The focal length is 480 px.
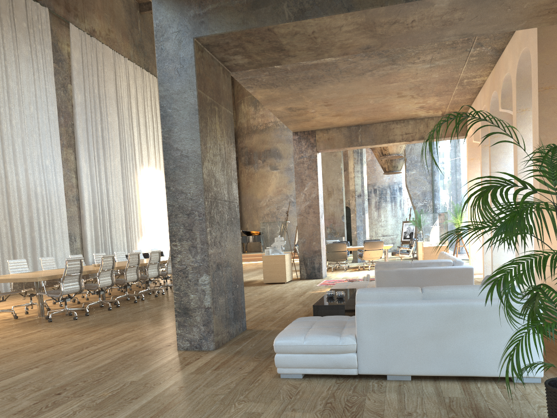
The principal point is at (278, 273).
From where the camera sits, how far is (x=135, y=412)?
11.1ft

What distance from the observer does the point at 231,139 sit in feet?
19.4

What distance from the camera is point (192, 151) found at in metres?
5.02

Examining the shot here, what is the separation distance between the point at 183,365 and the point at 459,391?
2505mm

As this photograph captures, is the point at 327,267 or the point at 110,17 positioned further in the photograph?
the point at 110,17

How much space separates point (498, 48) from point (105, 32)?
15.9 metres

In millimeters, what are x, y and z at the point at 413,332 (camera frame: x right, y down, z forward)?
(1048, 458, 3705)

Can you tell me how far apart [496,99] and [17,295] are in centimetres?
1217

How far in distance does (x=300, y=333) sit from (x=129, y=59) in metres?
19.5

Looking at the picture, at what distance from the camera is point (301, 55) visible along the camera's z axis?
554 cm

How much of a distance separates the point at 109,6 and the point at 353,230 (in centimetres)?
1285

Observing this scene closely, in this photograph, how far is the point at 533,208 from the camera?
9.00ft

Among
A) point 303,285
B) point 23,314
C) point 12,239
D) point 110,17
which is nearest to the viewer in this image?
point 23,314

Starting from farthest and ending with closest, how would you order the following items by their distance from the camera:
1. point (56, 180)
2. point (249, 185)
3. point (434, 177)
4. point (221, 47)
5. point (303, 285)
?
point (249, 185) > point (434, 177) > point (56, 180) > point (303, 285) > point (221, 47)

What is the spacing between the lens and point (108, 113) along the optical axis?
18.0 meters

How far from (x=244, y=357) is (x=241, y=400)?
4.10 ft

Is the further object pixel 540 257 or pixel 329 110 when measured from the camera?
pixel 329 110

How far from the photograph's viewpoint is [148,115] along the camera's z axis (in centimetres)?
2088

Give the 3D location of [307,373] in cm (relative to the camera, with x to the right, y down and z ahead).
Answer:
(24, 82, 395)

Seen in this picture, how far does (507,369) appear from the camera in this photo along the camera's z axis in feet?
7.81

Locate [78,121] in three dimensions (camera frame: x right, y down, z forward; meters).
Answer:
(-6.79, -5.16, 16.24)

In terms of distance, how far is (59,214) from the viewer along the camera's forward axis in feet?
49.8

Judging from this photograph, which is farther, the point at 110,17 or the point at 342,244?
the point at 110,17
